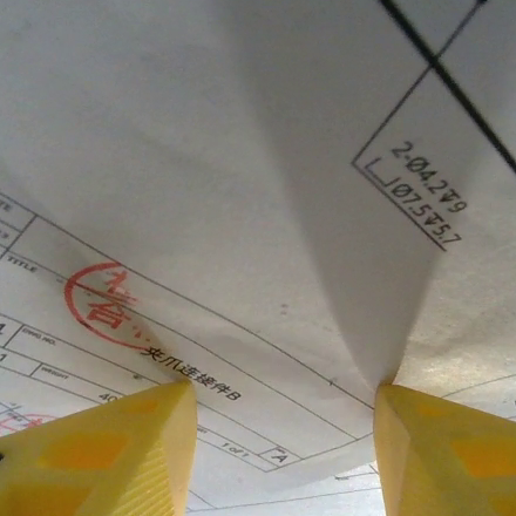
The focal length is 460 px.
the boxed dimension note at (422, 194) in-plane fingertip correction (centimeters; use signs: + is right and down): (1.7, -5.2)
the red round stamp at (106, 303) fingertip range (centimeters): 4.2
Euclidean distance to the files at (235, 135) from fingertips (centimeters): 6.2
